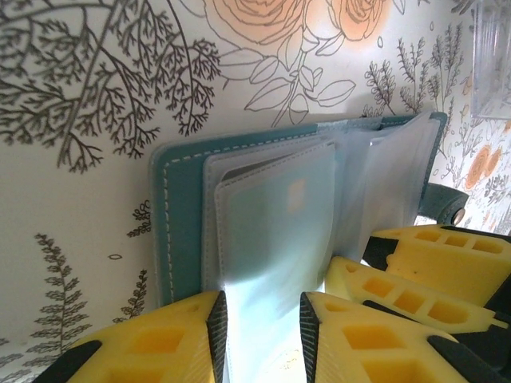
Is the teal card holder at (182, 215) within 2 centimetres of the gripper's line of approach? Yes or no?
no
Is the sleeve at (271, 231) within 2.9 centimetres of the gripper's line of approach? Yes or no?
yes
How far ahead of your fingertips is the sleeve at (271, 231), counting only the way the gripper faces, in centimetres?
1.6 centimetres
